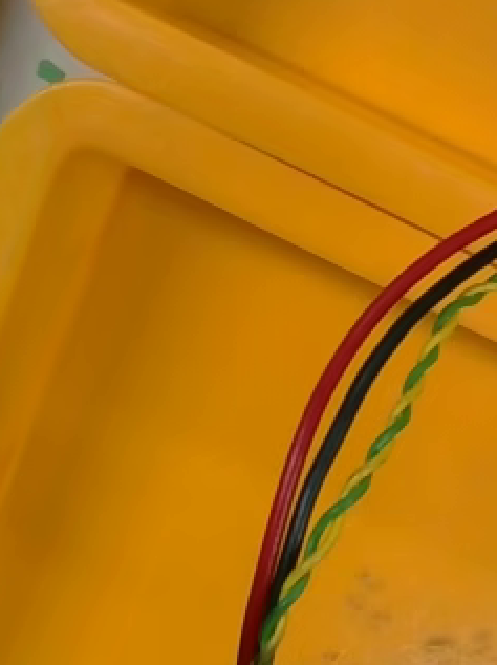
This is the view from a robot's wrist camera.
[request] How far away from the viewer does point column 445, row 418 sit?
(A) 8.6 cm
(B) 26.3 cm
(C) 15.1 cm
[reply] B
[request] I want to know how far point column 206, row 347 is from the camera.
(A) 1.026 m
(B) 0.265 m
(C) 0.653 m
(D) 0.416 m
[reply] B
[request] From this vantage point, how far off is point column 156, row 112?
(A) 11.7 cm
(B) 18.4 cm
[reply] B
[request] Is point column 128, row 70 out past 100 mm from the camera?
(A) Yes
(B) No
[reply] A
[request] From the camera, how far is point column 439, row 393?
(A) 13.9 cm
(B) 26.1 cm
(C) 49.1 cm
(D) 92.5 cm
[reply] B
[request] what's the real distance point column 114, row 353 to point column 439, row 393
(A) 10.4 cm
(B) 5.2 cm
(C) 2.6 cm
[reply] A
